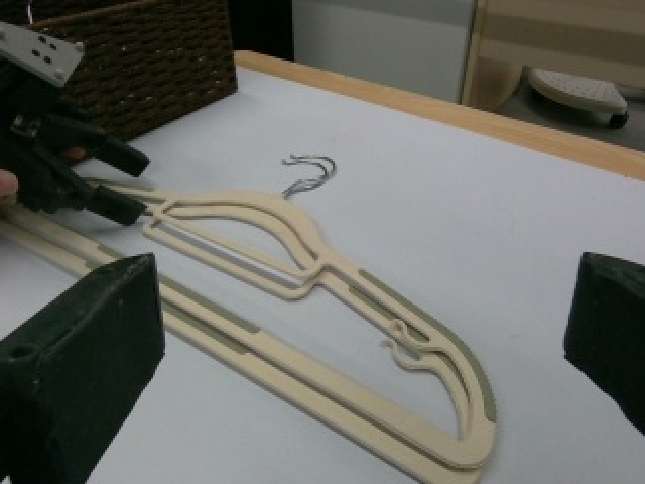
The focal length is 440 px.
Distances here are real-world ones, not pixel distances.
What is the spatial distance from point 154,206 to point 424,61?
1367mm

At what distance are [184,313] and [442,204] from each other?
216mm

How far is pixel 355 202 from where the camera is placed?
0.37m

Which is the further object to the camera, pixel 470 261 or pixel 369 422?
pixel 470 261

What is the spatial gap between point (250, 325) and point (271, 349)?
23mm

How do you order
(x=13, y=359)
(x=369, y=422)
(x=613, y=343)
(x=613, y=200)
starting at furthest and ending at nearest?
(x=613, y=200), (x=369, y=422), (x=613, y=343), (x=13, y=359)

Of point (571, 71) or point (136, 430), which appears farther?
point (571, 71)

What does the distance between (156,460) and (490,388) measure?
0.17m

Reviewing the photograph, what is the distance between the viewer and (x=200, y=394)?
0.24 meters

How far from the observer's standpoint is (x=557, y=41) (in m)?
1.26

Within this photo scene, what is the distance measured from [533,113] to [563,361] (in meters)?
1.78

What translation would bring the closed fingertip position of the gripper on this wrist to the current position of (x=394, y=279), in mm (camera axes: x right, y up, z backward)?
(40, -19, -186)

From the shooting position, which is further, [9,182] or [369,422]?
[9,182]

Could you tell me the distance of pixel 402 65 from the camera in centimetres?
154.6

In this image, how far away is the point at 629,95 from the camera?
6.025 ft

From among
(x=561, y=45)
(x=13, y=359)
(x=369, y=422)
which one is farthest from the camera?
(x=561, y=45)

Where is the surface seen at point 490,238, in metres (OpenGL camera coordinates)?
(0.125, 0.002, -0.325)

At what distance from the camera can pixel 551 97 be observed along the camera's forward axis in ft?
5.59

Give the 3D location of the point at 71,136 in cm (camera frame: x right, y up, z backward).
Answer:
(-20.1, 8.5, -34.9)

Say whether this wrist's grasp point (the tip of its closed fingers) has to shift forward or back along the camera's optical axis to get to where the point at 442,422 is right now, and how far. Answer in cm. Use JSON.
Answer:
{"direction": "forward", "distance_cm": 11.0}

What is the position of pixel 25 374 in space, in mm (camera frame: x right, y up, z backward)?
(-38, -17, -56)

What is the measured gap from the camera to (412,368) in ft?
0.81

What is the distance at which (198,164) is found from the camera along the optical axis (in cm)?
42.3

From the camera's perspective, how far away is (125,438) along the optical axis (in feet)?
0.73

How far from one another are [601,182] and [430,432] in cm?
28.2

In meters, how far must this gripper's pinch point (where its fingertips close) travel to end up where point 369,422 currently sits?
0.14

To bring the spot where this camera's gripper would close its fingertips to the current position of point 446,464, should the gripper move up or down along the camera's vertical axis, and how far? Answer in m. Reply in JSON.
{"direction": "down", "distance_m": 0.099}
